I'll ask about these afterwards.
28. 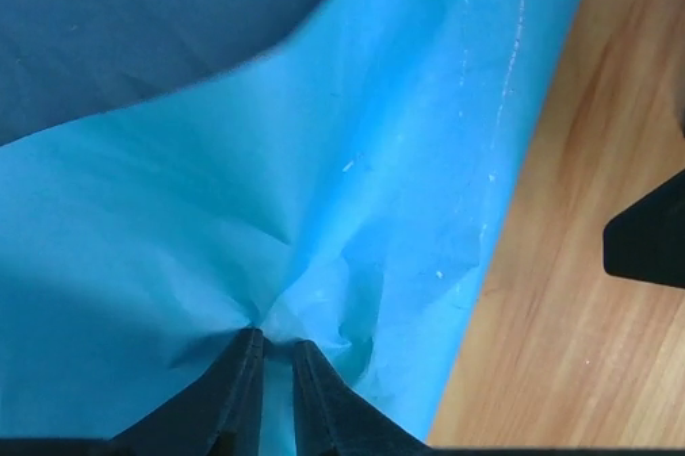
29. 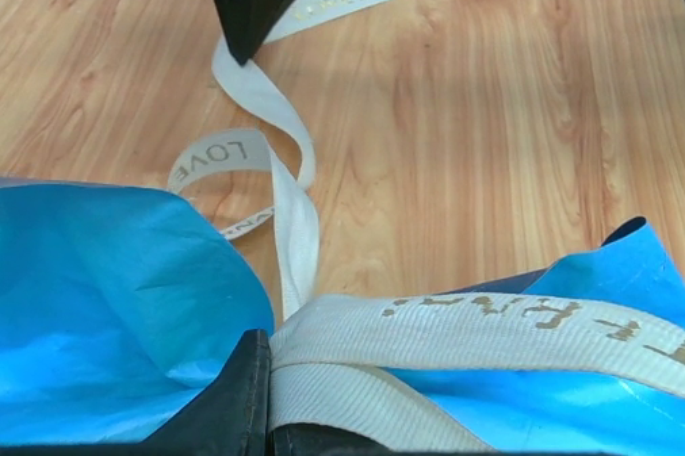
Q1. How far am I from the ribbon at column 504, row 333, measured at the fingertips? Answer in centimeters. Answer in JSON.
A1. {"estimate_cm": 6.3}

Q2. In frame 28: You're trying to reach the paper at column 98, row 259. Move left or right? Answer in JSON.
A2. {"estimate": "left"}

